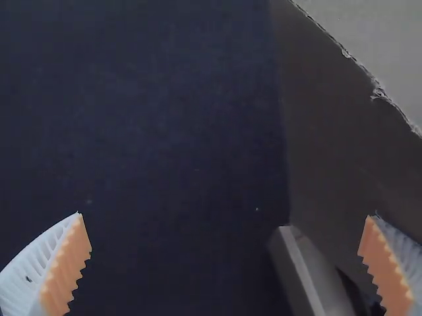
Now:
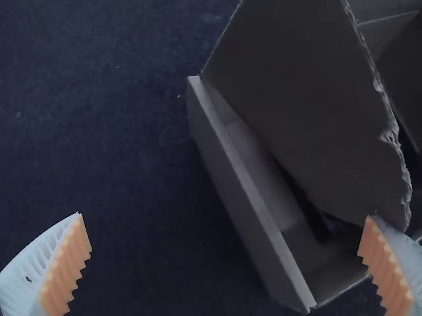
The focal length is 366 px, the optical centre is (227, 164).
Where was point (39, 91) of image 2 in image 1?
[111, 180]
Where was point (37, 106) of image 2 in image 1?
[110, 197]
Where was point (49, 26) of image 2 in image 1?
[119, 104]
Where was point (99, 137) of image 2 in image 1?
[176, 241]
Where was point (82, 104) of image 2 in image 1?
[158, 203]
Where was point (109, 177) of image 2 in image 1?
[185, 280]
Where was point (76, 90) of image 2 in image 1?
[152, 187]
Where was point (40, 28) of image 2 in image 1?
[109, 105]
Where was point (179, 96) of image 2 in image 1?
[256, 207]
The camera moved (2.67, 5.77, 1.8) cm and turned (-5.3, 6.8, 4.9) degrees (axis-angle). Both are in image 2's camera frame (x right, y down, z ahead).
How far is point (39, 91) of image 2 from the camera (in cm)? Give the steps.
Match in image 1: (111, 180)
Lens distortion: too large to triangulate
Estimated depth ~ 26.0 cm
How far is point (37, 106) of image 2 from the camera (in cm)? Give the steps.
Match in image 1: (110, 197)
Lens distortion: too large to triangulate
Estimated depth ~ 25.6 cm
